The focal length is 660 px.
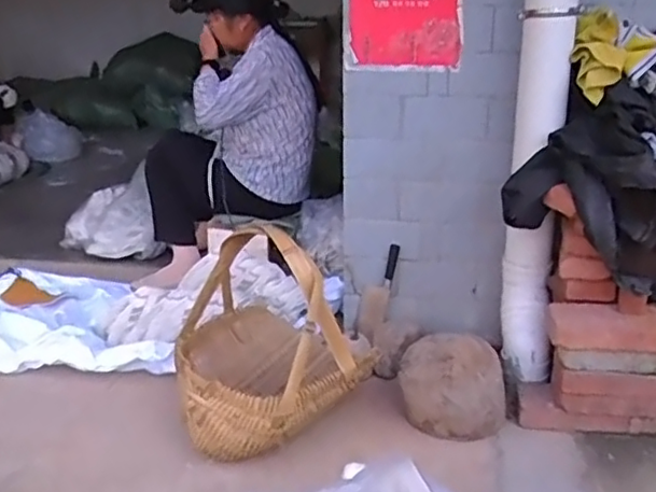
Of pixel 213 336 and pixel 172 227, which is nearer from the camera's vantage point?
pixel 213 336

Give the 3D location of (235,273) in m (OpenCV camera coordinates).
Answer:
(-0.259, 0.079, 1.875)

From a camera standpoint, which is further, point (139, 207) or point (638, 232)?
point (139, 207)

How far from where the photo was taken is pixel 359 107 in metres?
1.624

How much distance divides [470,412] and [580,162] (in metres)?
0.572

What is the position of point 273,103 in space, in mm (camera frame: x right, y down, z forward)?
(-161, -421, 1966)

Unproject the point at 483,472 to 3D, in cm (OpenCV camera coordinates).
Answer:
(32.2, 47.0, 135.0)

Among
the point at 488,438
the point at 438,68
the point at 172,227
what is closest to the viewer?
the point at 488,438

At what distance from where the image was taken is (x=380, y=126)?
165.2 cm

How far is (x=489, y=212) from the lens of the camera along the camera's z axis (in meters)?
1.634

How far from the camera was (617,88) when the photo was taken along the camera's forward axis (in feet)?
4.555

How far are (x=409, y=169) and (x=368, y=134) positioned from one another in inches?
5.42

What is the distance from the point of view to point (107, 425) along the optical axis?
150.6cm

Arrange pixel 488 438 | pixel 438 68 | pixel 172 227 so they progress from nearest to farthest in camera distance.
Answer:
pixel 488 438 → pixel 438 68 → pixel 172 227

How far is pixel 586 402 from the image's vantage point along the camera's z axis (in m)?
1.402

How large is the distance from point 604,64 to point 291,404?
3.126 ft

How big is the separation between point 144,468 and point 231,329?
385 millimetres

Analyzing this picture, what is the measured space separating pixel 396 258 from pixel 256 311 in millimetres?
403

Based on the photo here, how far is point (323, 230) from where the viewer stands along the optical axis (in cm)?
205.3

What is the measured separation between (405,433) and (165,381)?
2.028 ft

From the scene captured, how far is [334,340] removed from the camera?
4.253ft

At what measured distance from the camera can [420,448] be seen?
1.405 meters
